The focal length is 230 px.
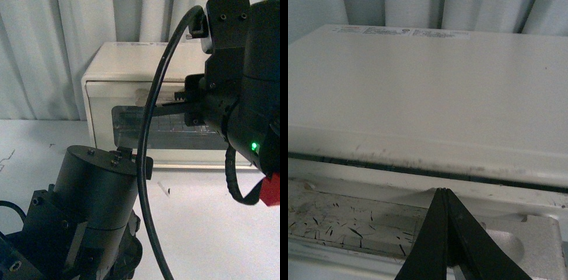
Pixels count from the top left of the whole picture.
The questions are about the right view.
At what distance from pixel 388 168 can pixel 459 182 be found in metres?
0.033

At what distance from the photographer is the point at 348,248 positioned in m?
0.088

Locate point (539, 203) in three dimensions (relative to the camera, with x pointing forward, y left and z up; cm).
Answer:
(9.6, -4.5, -2.6)

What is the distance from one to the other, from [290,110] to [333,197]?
5.4 centimetres

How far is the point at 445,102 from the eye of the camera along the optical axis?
0.135 meters

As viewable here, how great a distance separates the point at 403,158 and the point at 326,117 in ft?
0.159

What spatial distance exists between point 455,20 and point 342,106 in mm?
167

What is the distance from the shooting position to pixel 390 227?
9.6 cm

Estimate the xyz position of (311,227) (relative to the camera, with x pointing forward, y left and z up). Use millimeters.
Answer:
(94, 49, -37)

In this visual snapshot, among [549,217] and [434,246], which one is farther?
[549,217]

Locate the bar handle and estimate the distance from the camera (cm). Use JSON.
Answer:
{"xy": [339, 224], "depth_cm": 9.5}

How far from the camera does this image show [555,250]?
92 mm

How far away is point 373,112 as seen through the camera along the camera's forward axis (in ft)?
0.404

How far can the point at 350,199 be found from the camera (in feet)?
0.344

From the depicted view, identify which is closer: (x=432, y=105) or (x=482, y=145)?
(x=482, y=145)

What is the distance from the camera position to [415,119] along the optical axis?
121 millimetres

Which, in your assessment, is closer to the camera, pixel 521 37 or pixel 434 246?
pixel 434 246

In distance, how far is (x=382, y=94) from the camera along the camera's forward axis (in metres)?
0.138
